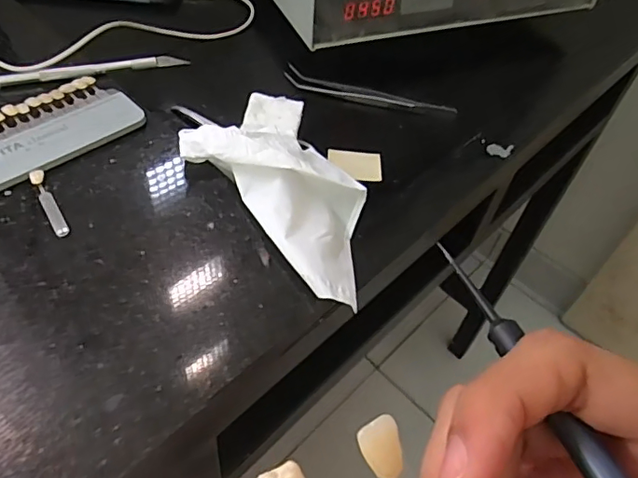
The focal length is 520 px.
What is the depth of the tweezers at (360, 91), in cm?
45.1
